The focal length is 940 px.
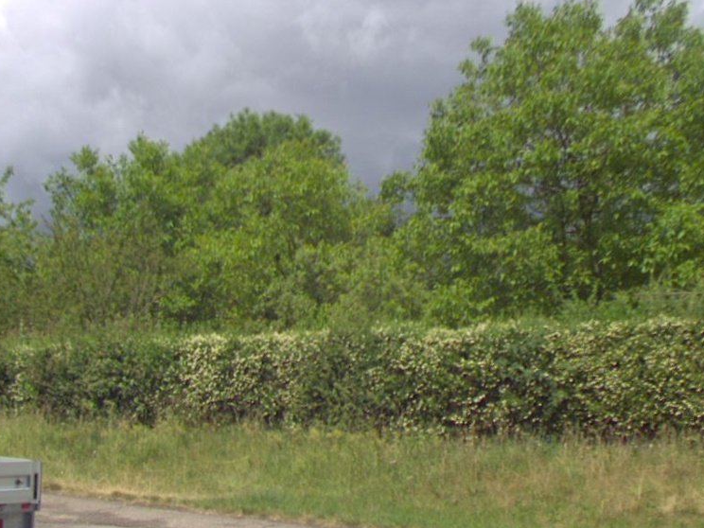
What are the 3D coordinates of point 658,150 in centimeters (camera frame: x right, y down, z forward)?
(524, -187, 1781)

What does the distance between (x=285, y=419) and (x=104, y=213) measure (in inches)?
563

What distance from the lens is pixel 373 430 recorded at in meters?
13.3

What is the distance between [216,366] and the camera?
15041 millimetres

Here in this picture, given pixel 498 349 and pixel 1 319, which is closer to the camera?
pixel 498 349

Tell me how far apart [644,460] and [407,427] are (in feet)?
10.0

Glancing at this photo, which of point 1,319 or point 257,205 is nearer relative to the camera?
point 1,319

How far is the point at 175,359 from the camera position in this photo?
15403mm

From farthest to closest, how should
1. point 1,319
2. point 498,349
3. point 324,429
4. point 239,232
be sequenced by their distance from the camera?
1. point 239,232
2. point 1,319
3. point 324,429
4. point 498,349

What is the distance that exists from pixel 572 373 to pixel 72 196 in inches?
749

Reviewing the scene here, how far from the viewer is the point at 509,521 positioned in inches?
413

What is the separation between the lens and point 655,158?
18243mm

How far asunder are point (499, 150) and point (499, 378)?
7.29 metres

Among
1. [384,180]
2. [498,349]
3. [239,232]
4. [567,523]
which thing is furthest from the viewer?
[239,232]

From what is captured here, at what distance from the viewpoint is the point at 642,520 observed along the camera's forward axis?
1012cm

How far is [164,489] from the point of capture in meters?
12.7

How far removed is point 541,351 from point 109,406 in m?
7.45

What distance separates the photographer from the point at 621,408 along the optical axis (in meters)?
11.9

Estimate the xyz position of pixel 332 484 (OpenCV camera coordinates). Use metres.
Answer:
(-0.26, 2.77, 12.09)

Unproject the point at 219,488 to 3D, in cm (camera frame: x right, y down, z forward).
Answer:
(-182, 299, 1267)

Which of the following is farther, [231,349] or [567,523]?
[231,349]

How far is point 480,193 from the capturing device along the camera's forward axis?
1752cm

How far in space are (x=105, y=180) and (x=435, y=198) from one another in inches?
420
